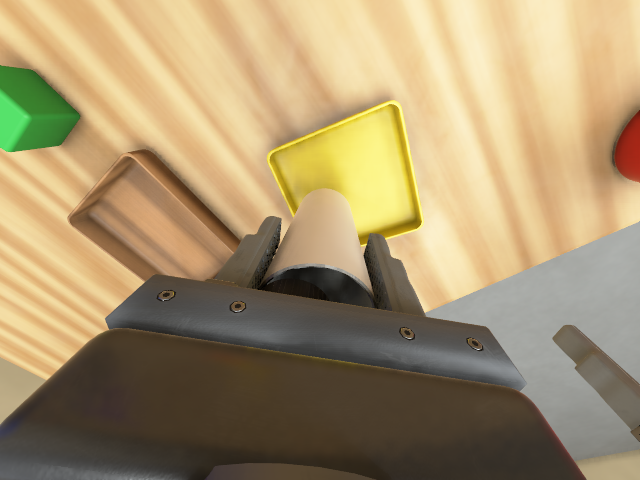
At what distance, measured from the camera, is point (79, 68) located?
22.1 cm

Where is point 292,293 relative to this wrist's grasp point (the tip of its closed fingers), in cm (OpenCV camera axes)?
(-1.4, 2.3, -6.8)

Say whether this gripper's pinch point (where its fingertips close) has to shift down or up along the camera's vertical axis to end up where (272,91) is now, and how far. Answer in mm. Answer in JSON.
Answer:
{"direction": "up", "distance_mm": 137}

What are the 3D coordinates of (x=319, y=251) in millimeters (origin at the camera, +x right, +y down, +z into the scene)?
(0, 5, 111)

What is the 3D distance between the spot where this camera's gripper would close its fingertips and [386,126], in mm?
140

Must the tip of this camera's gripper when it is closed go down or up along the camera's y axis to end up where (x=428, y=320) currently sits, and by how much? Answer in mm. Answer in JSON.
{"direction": "down", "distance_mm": 28}

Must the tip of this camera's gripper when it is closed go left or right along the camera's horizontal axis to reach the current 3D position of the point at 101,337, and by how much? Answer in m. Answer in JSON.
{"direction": "left", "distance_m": 0.053}

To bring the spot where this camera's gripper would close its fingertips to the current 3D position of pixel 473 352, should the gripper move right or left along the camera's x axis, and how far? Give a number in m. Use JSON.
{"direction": "right", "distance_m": 0.042}

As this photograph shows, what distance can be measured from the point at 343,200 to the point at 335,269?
0.368 feet

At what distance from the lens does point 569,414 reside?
1.734 m

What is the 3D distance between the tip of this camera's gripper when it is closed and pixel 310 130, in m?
0.130

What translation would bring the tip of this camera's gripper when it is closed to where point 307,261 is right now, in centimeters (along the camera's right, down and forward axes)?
(-0.8, 1.1, -6.1)

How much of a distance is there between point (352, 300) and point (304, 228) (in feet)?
0.177

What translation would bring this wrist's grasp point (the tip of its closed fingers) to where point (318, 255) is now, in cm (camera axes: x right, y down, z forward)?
(-0.3, 0.9, -5.6)

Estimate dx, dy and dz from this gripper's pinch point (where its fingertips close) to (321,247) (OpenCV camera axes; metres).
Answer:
(-0.002, 0.005, -0.049)

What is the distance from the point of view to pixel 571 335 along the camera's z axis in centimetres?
20.5

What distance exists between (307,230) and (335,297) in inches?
2.16

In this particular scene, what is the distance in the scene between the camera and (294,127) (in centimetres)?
23.6

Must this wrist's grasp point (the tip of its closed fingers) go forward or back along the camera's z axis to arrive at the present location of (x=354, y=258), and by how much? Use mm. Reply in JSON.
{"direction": "back", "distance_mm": 45}

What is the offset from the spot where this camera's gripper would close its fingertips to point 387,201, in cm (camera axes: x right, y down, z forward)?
(7.2, -4.1, 10.0)
